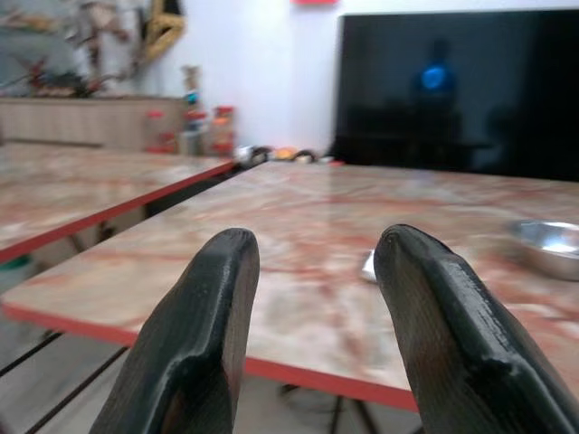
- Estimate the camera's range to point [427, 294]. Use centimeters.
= 6.9
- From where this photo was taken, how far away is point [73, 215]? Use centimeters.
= 59.8
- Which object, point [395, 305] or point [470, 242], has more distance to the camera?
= point [470, 242]
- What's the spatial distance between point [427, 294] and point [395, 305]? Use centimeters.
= 2.1
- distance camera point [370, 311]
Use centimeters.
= 34.8
